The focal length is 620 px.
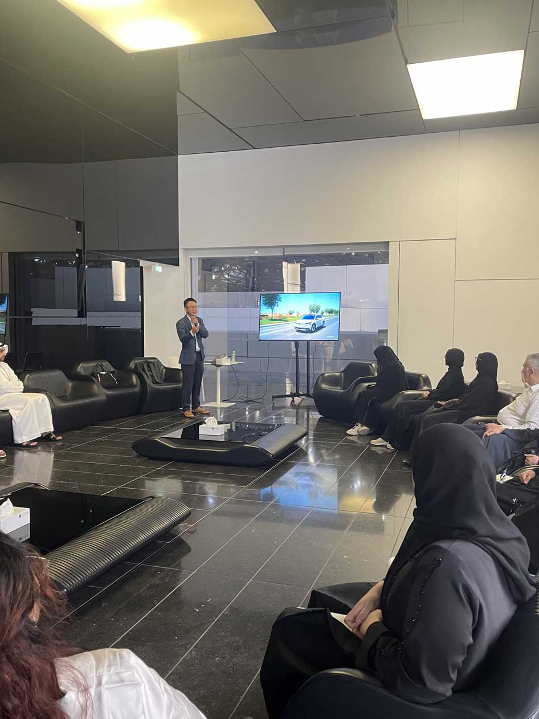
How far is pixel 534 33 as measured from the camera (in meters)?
6.25

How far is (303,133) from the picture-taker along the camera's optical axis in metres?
9.73

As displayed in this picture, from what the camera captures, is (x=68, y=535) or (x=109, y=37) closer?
(x=68, y=535)

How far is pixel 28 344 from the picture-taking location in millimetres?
8742

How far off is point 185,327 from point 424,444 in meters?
7.99

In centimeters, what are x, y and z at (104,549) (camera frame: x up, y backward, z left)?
(-108, -351, 94)

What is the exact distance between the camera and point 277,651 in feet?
6.86

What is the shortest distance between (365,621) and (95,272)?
8.81 metres

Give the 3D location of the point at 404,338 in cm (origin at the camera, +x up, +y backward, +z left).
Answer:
(34, -999, -219)

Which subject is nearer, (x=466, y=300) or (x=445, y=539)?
(x=445, y=539)

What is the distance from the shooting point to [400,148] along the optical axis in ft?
32.2

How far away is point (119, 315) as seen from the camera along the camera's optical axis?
10.7 meters

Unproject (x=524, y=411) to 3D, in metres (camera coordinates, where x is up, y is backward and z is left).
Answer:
(-0.47, -5.45, -2.27)

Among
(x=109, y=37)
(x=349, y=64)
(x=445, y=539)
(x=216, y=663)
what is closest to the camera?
(x=445, y=539)

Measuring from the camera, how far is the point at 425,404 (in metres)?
7.10

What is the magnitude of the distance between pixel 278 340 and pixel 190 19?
236 inches

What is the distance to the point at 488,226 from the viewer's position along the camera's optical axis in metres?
9.44

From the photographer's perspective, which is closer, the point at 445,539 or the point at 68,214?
the point at 445,539

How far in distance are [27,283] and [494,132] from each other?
7262 mm

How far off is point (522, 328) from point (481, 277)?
99 cm

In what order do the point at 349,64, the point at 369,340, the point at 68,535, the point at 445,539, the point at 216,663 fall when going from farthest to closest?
the point at 369,340 → the point at 349,64 → the point at 68,535 → the point at 216,663 → the point at 445,539

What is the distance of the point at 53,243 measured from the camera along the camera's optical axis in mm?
9019

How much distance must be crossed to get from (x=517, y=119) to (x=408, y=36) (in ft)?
11.5
